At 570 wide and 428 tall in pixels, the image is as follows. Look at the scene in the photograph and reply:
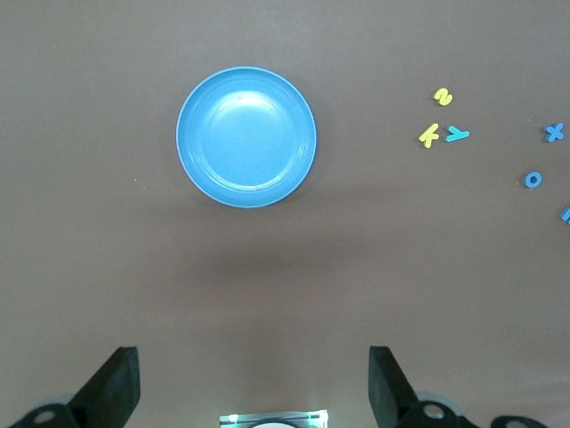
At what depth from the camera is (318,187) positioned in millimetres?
598

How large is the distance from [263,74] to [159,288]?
373mm

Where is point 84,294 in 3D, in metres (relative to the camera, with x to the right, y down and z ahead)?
(-0.329, 0.132, 0.632)

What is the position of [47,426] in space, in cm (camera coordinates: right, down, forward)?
(-6.1, 5.4, 9.9)

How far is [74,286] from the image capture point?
62.8cm

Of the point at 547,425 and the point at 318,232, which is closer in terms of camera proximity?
the point at 318,232

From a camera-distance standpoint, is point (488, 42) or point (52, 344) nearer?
point (488, 42)

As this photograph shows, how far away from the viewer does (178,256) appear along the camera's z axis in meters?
0.620

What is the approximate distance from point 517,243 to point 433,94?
28.2cm

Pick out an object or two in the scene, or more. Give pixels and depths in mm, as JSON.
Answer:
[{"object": "blue plate", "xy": [247, 138], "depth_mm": 567}]

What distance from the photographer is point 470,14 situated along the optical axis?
53.8 centimetres

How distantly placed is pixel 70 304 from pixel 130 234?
164 millimetres

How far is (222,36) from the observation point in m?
0.536

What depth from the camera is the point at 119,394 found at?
0.132m

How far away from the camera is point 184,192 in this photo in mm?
593

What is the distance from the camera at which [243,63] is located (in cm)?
54.7

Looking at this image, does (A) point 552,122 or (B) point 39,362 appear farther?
(B) point 39,362

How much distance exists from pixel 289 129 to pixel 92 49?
0.976 feet
